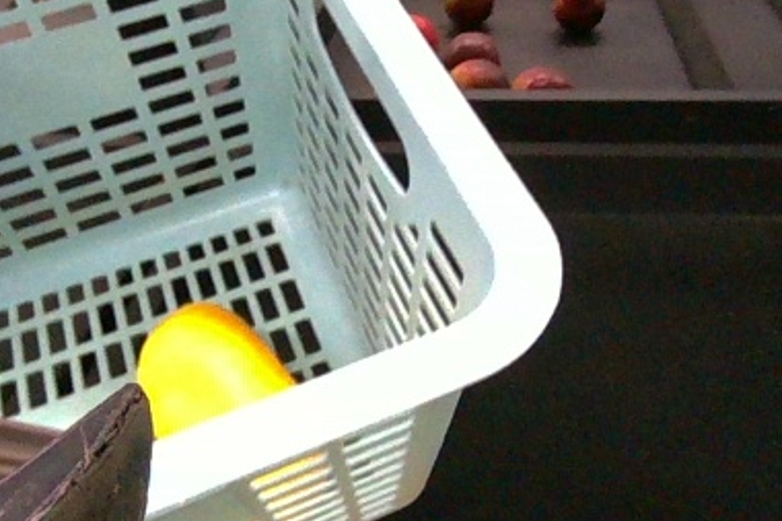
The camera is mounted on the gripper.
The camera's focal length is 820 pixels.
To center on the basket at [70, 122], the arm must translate left.
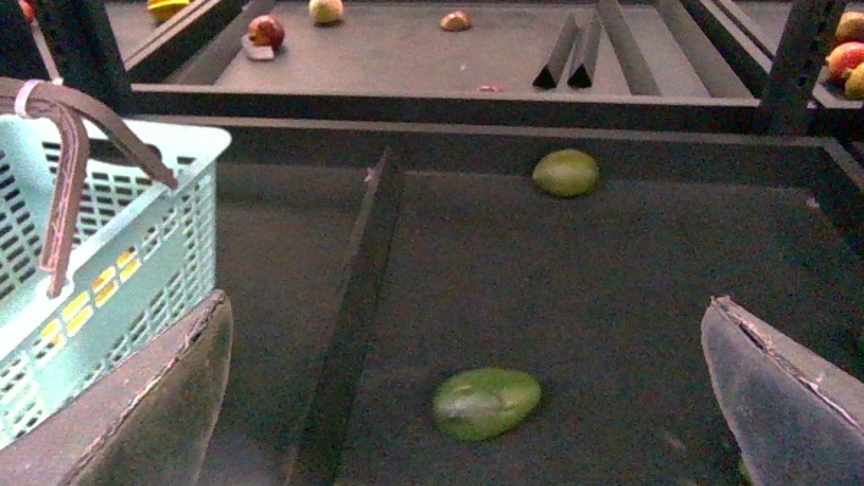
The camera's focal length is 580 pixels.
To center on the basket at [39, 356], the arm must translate left.
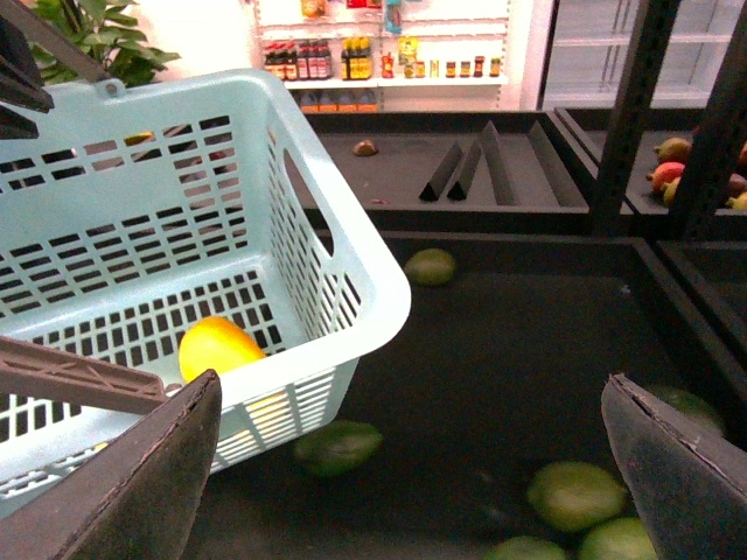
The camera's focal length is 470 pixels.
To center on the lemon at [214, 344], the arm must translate left.
